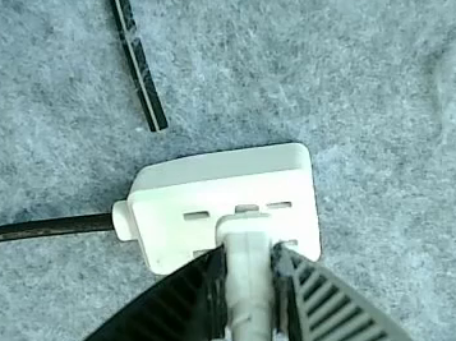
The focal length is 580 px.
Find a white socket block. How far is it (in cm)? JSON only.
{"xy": [179, 198], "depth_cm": 15.0}
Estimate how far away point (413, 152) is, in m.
0.16
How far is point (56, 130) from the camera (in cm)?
16.0
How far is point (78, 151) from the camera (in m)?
0.16
